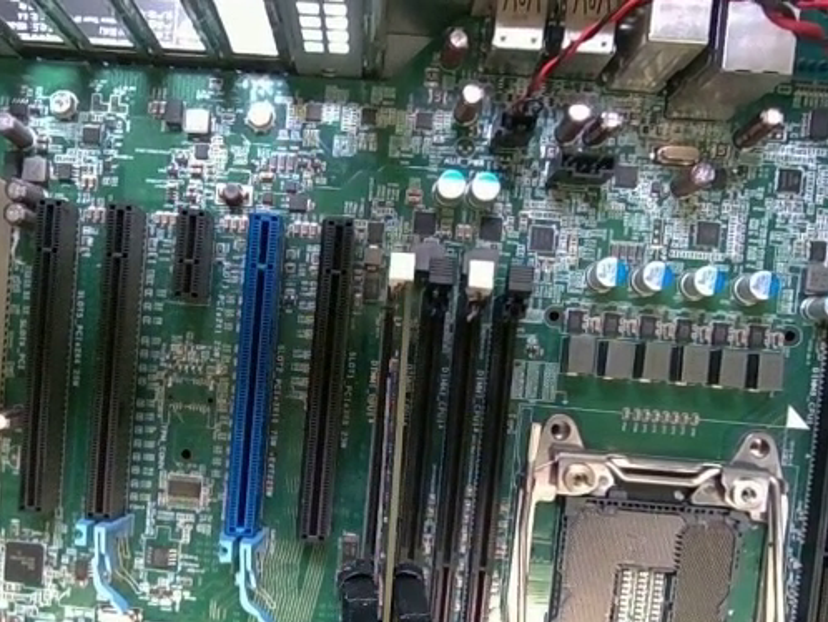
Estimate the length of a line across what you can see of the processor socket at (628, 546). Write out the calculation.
Actual size ≈ 7.8 cm
Edge pixels: (519, 524), (785, 579)
Size in the image = √((785 - 519)² + (579 - 524)²) = 272 px
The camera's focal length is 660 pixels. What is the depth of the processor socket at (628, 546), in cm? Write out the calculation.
Depth = focal length · actual size / size in the image = 660 · 7.8 / 272 = 18.9 cm
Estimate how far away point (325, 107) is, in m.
0.189
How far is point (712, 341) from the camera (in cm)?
18.5
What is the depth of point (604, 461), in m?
0.185
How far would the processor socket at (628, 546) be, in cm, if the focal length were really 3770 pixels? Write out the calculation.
Depth = focal length · actual size / size in the image = 3770 · 7.8 / 272 = 108.1 cm
